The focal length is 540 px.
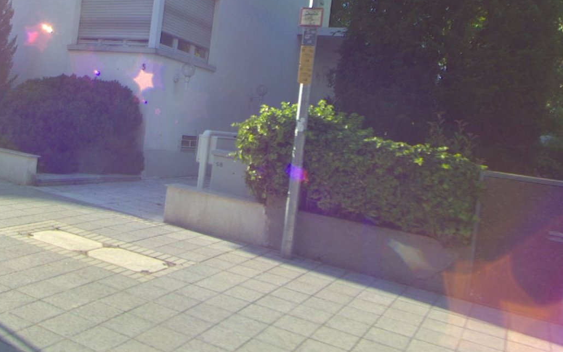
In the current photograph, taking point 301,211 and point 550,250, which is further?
point 301,211

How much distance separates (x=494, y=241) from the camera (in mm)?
5595

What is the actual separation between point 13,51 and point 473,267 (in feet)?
32.6

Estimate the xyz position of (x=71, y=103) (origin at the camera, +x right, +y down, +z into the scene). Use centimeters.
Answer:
(-394, -131, 960)

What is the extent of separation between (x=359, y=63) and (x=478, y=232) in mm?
5392

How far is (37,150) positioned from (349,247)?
19.4 ft

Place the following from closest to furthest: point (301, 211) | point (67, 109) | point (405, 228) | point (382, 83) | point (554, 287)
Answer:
1. point (554, 287)
2. point (405, 228)
3. point (301, 211)
4. point (67, 109)
5. point (382, 83)

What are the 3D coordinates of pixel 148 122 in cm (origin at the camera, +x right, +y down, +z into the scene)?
(-275, -106, 1081)

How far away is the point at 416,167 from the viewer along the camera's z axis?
5716 millimetres

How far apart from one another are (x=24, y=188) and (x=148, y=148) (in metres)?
3.35

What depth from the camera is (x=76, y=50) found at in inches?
450

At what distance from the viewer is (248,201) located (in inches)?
266

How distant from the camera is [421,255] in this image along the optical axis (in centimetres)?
583

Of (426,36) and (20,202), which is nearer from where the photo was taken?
(20,202)

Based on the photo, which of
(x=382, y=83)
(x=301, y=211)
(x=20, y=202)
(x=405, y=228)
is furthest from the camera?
(x=382, y=83)

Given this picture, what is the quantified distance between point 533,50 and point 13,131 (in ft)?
29.1

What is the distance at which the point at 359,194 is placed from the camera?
5.91 metres

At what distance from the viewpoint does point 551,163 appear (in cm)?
2175

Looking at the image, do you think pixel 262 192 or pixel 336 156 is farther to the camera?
pixel 262 192

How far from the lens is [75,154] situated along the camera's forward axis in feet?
30.5

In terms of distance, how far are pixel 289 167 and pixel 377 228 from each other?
115cm

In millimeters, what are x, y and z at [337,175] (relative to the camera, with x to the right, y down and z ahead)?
(583, -19, 6021)

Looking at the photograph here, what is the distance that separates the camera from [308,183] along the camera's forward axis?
6.20 metres
